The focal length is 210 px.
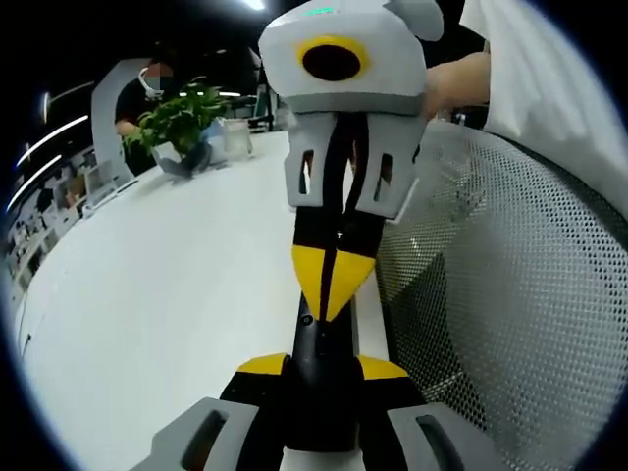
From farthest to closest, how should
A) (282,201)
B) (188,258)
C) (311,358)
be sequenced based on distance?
(282,201)
(188,258)
(311,358)

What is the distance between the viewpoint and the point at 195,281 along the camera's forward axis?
0.179 m

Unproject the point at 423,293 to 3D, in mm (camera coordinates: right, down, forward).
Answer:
(88, 36, 169)

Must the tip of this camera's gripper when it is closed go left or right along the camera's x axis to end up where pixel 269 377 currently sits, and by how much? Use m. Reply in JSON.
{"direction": "left", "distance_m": 0.022}

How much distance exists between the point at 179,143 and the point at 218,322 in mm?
621

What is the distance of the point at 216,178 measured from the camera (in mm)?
444

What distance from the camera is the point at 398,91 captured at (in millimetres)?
70

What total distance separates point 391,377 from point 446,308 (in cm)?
9.7

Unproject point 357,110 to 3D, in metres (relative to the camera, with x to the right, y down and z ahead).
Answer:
(0.018, -0.080, 0.094)

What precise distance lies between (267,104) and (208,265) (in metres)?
1.816

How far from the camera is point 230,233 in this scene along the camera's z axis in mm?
245

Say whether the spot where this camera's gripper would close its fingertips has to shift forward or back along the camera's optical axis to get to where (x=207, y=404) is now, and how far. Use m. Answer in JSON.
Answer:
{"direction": "back", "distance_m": 0.073}

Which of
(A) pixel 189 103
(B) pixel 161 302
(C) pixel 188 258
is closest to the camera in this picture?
(B) pixel 161 302

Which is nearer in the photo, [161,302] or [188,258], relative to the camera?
[161,302]

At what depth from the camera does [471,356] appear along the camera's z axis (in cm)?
11.1

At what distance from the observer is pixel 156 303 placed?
15.2 centimetres

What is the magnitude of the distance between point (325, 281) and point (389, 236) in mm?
142

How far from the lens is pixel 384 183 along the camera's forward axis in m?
0.102

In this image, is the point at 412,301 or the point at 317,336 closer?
the point at 317,336

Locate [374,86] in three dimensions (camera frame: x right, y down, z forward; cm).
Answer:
(2.3, -7.8, 7.1)

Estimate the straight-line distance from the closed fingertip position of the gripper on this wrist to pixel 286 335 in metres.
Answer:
0.032

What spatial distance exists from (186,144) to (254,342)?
0.643m

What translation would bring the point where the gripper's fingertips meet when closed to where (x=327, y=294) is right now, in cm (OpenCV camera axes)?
(0.4, -2.6, -0.3)

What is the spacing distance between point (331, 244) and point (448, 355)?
4.93 inches

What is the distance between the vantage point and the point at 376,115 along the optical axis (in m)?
0.094

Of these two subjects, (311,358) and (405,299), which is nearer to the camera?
(311,358)

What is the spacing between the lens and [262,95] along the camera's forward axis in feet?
4.266
